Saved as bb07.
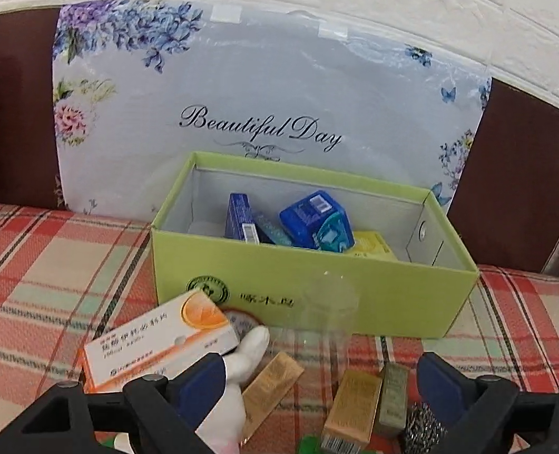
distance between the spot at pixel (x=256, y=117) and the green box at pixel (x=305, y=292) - 19.5 centimeters
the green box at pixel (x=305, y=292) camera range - 31.6 centimeters
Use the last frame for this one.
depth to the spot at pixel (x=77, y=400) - 8.1 centimeters
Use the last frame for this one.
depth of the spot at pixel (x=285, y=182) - 43.6 centimeters
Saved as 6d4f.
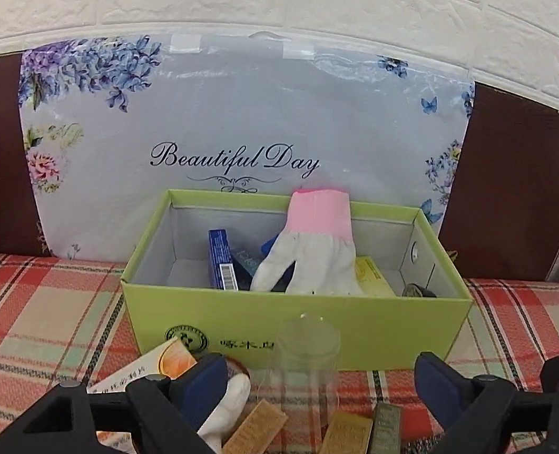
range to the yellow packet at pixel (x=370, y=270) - 42.5 centimeters
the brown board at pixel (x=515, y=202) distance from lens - 42.1 centimeters
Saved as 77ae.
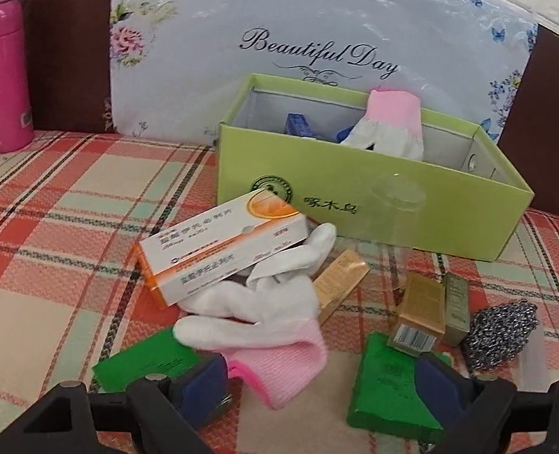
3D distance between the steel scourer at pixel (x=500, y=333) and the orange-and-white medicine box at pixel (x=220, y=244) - 21.1 centimeters
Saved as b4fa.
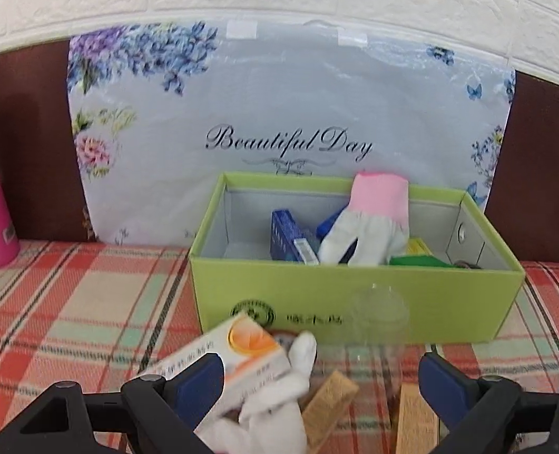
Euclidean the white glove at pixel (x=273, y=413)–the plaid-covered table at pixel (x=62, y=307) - 25.2 centimeters
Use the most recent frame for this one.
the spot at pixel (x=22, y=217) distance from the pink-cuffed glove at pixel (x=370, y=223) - 45.0 centimeters
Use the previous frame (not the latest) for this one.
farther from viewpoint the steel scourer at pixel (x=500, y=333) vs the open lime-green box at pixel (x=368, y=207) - the open lime-green box
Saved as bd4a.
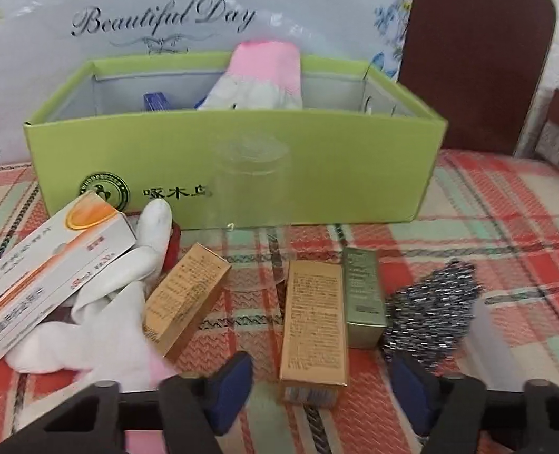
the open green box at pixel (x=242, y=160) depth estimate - 19.8 centimeters
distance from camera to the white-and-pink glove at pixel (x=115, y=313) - 16.3 centimeters
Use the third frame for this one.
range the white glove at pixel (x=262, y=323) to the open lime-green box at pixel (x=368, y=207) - 13.8 centimeters
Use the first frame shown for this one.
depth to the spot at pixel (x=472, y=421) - 6.9 centimeters
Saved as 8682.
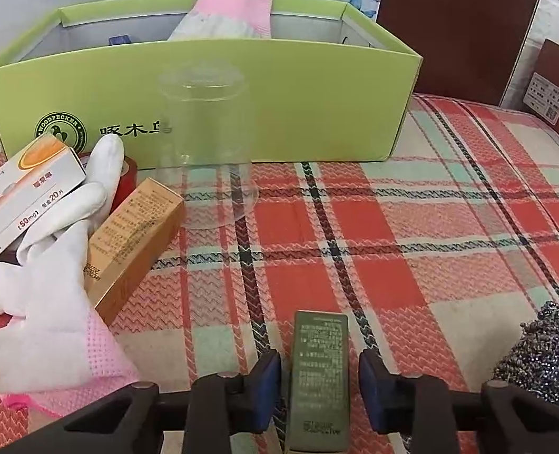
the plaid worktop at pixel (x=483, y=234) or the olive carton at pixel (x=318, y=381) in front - the olive carton
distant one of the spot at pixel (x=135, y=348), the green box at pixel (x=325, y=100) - the green box at pixel (x=325, y=100)
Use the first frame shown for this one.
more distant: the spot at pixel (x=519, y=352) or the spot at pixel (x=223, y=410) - the spot at pixel (x=519, y=352)
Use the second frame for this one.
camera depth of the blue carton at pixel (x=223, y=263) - 36.0 centimeters
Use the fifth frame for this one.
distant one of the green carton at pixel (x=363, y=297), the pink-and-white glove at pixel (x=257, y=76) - the pink-and-white glove
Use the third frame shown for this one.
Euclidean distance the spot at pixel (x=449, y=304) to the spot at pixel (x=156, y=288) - 21.1 centimeters
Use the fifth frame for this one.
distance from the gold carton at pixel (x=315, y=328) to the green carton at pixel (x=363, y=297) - 3.7 centimeters
